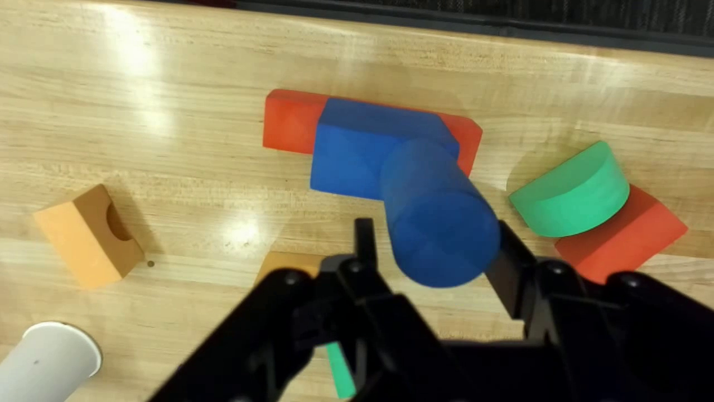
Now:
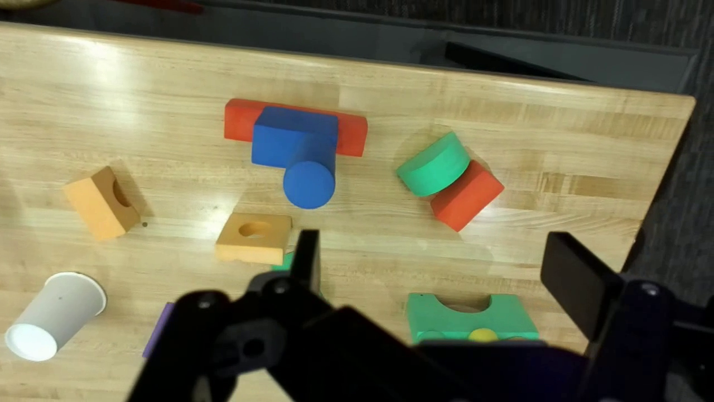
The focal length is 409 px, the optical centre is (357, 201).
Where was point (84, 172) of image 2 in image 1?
[69, 192]
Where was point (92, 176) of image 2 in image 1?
[76, 199]
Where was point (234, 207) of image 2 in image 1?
[271, 244]
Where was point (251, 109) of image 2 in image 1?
[305, 105]
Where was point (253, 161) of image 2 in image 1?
[312, 182]
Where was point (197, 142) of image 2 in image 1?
[223, 153]
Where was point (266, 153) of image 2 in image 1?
[337, 173]
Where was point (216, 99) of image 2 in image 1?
[251, 90]
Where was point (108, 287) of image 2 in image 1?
[104, 342]
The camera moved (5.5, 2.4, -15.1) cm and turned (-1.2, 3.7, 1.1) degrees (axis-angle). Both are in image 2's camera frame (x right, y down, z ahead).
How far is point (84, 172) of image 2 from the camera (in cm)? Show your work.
Match in image 1: (69, 192)
Lens distortion: small
Without the rotation = (69, 192) rotated by (1.2, -3.7, -1.1) degrees = (27, 189)
Disparity in x = 27 − 84 = -57 px
Pixels from centre = 27 − 357 = -330 px
Depth = (focal length × move right − pixels from centre × move ahead) / disparity = (409 × 5.5 − (-330) × (-15.1)) / (-57) = (2249.5 − 4983) / (-57) = -2733.5 / (-57) = 48.0 cm
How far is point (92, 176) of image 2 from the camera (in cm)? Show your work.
Match in image 1: (76, 199)
Lens distortion: small
Without the rotation = (76, 199) rotated by (1.2, -3.7, -1.1) degrees = (35, 196)
Disparity in x = 35 − 92 = -57 px
Pixels from centre = 35 − 357 = -322 px
Depth = (focal length × move right − pixels from centre × move ahead) / disparity = (409 × 5.5 − (-322) × (-15.1)) / (-57) = (2249.5 − 4862.2) / (-57) = -2612.7 / (-57) = 45.8 cm
